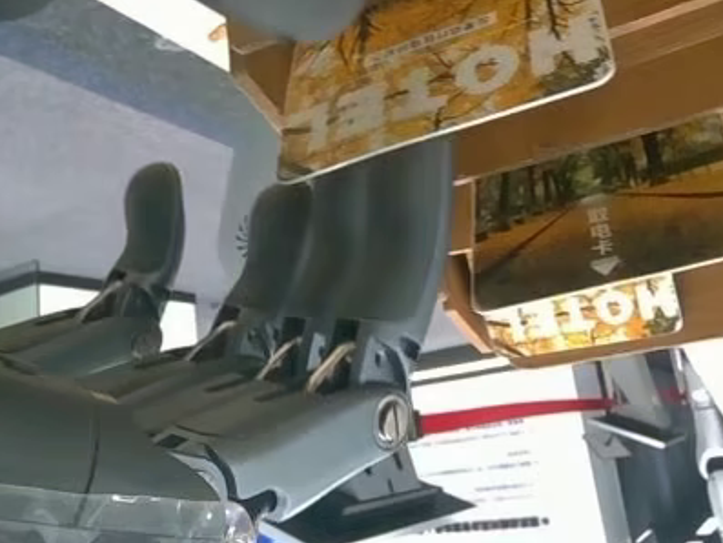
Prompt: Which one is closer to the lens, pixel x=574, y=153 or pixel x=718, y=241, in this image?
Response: pixel x=718, y=241

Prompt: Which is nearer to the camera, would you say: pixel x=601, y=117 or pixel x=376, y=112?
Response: pixel x=376, y=112

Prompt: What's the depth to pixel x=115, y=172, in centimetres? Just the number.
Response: 225.8

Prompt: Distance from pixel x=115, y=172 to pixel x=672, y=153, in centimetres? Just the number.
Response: 226.1

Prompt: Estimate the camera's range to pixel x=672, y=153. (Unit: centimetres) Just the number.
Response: 15.1

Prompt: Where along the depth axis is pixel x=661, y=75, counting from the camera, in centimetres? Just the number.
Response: 15.6

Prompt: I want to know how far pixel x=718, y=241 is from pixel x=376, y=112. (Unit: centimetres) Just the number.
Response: 6.5

